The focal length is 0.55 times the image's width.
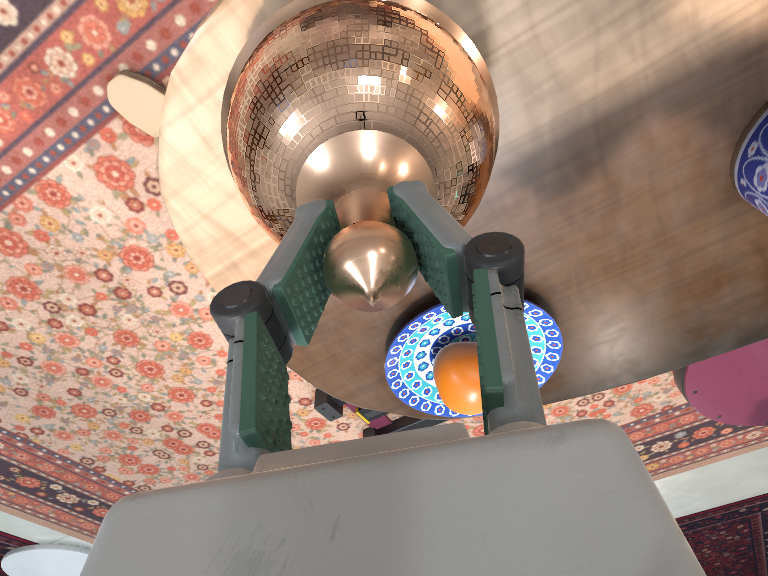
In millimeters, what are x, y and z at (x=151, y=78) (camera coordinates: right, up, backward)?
(-337, 304, -629)

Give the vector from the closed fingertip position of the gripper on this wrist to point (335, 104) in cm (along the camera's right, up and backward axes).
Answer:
(-1.2, 4.9, -0.7)

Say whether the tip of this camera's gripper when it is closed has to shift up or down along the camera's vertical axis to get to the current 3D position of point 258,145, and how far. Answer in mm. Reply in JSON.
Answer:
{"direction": "up", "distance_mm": 38}

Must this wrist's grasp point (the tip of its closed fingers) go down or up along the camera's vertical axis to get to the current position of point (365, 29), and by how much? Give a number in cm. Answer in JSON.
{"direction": "up", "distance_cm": 7.8}

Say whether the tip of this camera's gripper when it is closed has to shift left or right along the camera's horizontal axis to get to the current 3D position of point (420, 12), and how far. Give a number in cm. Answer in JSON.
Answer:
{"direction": "right", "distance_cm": 2.2}

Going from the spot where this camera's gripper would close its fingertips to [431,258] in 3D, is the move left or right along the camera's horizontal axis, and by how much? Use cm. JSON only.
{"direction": "right", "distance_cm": 2.0}

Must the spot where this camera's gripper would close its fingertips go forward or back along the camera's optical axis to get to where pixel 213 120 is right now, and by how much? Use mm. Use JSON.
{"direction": "forward", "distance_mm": 110}

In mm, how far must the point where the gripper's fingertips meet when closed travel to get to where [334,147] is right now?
37

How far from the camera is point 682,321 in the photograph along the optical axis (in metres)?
0.402

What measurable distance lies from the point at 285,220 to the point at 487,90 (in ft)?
0.359

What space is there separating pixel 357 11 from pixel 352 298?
116 millimetres

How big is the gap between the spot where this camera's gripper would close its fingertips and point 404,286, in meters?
0.031

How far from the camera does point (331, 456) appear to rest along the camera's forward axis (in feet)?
0.223

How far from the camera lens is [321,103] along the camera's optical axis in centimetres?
16.4

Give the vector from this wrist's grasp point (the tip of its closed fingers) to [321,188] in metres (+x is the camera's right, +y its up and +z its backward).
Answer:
(-0.018, 0.019, -0.013)

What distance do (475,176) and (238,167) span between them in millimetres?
105

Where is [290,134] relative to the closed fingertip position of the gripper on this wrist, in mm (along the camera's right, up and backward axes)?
(-31, 40, -13)

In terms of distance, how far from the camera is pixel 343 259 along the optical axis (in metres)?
0.131

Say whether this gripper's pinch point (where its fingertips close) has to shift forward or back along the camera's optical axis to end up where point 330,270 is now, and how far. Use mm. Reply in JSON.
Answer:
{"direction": "back", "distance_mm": 22}

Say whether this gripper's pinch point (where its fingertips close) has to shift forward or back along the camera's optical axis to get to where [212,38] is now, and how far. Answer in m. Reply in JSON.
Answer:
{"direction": "forward", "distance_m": 0.083}
